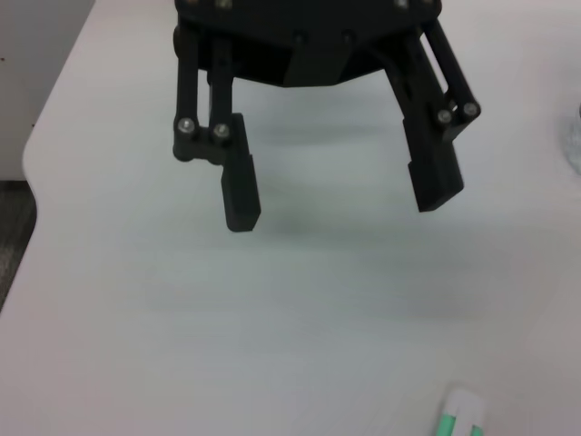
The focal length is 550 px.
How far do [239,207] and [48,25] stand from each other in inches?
28.81

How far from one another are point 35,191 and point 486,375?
23.3cm

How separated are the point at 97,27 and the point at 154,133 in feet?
0.418

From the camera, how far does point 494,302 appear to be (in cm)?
24.2

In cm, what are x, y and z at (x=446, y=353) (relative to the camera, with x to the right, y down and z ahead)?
(6.1, 5.5, 22.6)

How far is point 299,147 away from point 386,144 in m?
0.049

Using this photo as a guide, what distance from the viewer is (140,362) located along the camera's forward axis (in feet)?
0.731

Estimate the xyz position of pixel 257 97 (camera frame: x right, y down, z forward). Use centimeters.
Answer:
(-2.4, -7.5, 33.9)

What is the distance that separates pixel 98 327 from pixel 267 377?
0.247 feet

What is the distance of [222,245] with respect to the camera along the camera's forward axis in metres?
0.262

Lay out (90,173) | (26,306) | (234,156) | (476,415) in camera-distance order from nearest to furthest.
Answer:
(234,156) < (476,415) < (26,306) < (90,173)

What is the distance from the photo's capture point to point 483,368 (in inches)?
8.74

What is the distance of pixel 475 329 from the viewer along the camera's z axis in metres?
0.233

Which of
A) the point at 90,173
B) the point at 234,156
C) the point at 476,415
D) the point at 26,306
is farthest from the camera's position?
the point at 90,173

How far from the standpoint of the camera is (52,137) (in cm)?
31.4

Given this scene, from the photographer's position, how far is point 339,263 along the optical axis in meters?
0.256

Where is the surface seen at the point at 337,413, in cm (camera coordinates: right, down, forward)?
(1.5, 7.4, 20.9)

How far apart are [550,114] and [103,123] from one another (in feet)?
0.859

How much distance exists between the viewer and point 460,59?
0.365 m

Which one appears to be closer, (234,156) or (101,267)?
(234,156)

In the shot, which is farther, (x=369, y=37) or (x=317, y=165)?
(x=317, y=165)

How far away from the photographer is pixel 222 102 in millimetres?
162

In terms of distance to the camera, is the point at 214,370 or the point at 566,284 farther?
the point at 566,284
